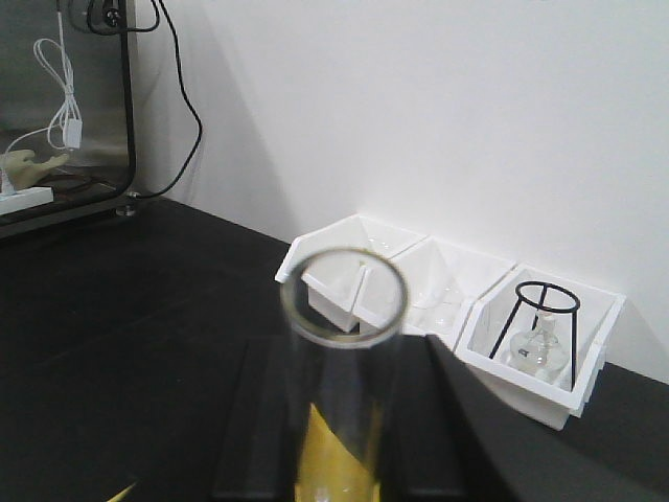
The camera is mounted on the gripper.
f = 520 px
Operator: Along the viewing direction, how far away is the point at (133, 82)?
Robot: approx. 1112 mm
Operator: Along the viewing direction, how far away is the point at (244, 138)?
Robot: approx. 1118 mm
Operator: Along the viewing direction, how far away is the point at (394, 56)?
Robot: approx. 865 mm
